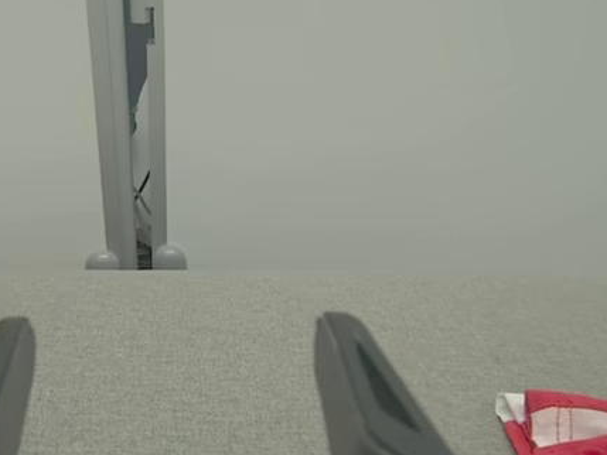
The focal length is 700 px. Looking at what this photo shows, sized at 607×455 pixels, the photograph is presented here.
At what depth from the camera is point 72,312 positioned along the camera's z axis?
42.0cm

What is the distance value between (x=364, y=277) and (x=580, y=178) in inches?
16.50

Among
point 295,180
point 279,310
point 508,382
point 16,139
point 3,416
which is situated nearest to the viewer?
point 3,416

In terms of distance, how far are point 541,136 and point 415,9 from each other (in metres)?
0.198

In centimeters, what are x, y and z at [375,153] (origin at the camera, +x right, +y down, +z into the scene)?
(7.3, -7.9, 79.1)

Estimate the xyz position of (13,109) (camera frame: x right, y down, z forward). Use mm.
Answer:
(-304, -126, 703)

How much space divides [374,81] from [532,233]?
0.265 meters

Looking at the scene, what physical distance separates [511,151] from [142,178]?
1.313 feet

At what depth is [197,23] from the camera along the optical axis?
0.709m

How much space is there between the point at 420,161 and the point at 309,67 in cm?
16.3

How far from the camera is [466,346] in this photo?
1.398ft

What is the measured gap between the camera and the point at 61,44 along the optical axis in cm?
68.7

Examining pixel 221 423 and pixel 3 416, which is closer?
pixel 3 416

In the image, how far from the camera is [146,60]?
71.9 cm

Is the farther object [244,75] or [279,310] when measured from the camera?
[244,75]

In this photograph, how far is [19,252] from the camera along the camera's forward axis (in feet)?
2.520

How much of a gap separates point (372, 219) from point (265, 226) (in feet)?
0.398

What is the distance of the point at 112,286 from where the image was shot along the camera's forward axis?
0.465 m

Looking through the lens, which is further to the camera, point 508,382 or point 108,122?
point 108,122

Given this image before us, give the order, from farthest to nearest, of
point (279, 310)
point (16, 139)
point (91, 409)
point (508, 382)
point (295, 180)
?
point (295, 180) > point (16, 139) > point (279, 310) > point (508, 382) > point (91, 409)

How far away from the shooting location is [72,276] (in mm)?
475

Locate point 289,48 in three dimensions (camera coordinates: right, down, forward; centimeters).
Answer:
(-1.8, -18.0, 73.2)

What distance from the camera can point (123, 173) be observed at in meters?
0.759
